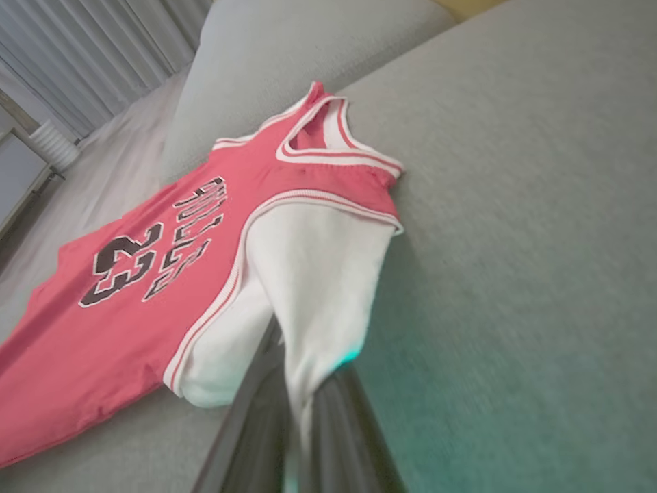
Check whether the distance from the camera to the surface at 122,147 is below 300 centimetres. (Y/N)

Y

Check whether the distance from the camera to the surface at 478,320 is below 30 centimetres. (Y/N)

Y

Check whether the distance from the camera to the surface at 116,134 is below 400 centimetres. (Y/N)

Y

Check whether the distance from the camera to the surface at 361,42 is below 22 centimetres. (Y/N)

N

Check whether the distance from the camera to the surface at 185,359 is below 27 centimetres. (Y/N)

Y

